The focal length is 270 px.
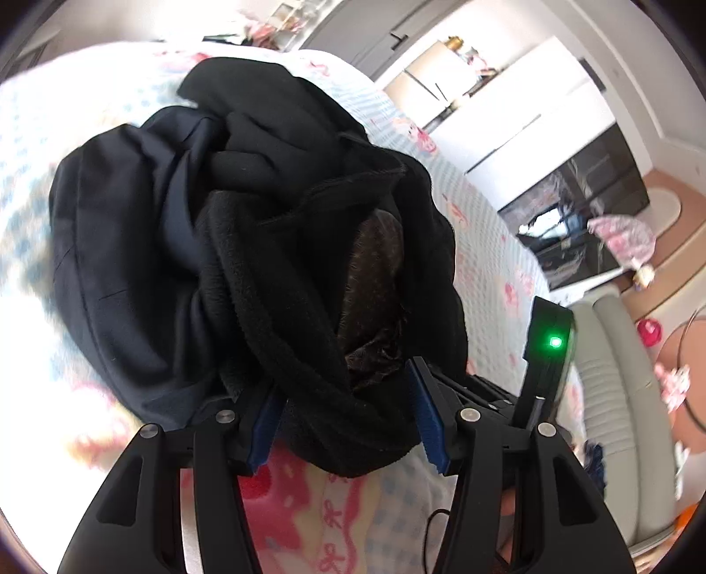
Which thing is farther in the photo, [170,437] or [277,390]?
[277,390]

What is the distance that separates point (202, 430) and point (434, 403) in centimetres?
7.5

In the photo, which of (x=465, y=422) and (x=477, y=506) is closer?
(x=477, y=506)

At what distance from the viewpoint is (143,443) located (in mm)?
53

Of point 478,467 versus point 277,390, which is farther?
point 277,390

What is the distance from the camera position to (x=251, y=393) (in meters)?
0.087

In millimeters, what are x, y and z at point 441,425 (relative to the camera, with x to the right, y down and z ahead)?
(29, 41, 75)

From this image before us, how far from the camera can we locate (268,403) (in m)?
0.084

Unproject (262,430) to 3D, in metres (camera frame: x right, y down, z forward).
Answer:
(-0.027, 0.043, 0.075)

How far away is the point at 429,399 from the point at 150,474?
9.2cm

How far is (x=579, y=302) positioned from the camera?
1.246m

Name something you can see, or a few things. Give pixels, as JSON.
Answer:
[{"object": "navy garment", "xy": [114, 248]}, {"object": "grey sofa", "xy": [618, 397]}, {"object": "crumpled black fleece jacket", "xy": [283, 282]}]

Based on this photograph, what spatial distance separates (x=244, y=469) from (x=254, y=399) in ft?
0.090

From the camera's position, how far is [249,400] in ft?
0.273

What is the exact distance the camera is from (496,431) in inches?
2.56

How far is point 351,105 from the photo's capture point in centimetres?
65.6

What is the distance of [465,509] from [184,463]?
0.077 m

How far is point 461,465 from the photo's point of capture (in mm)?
61
